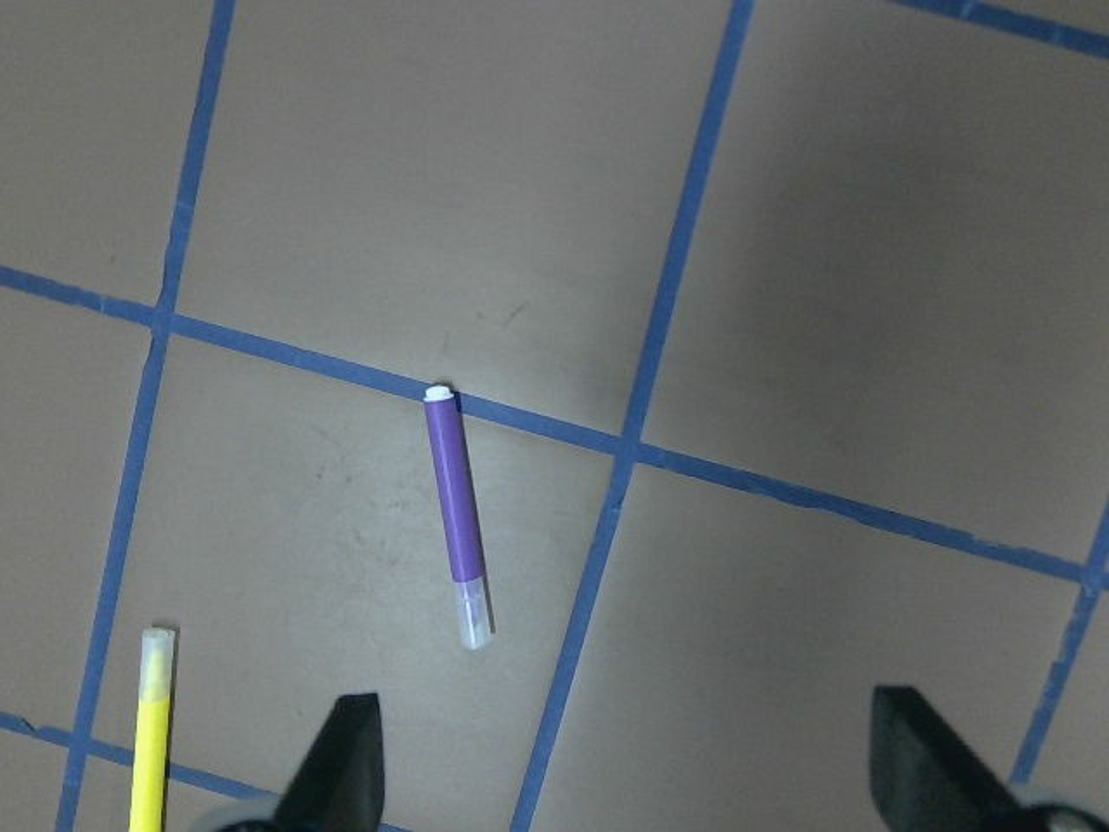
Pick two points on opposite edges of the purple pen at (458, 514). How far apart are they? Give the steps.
Physical span ≈ 13.6 cm
Edges: (438, 385), (480, 647)
Apparent span = √((480 - 438)² + (647 - 385)²) = 265 px
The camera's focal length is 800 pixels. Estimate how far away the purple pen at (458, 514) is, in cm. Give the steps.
Distance from the camera = focal length × physical span / apparent span = 800 × 13.6 / 265 = 41.1 cm
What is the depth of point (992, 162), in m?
0.376
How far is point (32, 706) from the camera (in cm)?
43.7
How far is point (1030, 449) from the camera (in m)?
0.393
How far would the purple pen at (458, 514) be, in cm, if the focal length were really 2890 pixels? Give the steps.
Distance from the camera = focal length × physical span / apparent span = 2890 × 13.6 / 265 = 148.3 cm
